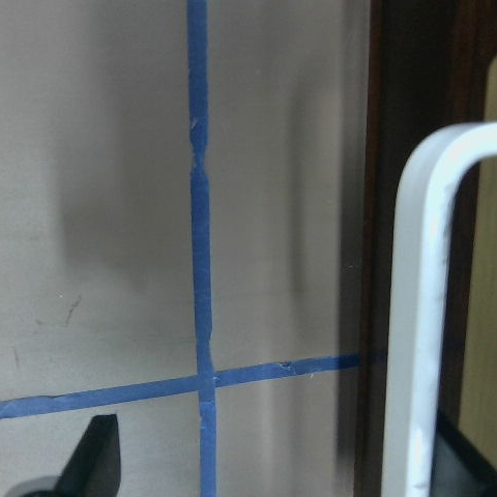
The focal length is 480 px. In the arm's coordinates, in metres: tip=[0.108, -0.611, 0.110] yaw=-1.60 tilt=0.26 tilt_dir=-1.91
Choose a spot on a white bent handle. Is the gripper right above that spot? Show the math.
White bent handle: at (439, 163)
Spot straight below the gripper: (196, 314)
Offset right in the image ≈ 0.047 m
Offset up in the image ≈ 0.084 m
Image right, in the arm's axes = (cos(yaw), sin(yaw)) = (cos(-1.60), sin(-1.60)) = (-0.029, -1.000)
Image up, in the arm's axes = (-sin(yaw), cos(yaw)) = (1.000, -0.029)
Move = offset right · image right + offset up · image up = 0.047 · (-0.029, -1.000) + 0.084 · (1.000, -0.029) = (0.083, -0.049) m
New position = tip + move = (0.108, -0.611) + (0.083, -0.049) = (0.191, -0.660) m
Distance to move = √(0.083² + (-0.049)²) = 0.096 m
Lined up (within 0.02 m)? 0.096 ≥ 0.02, so no
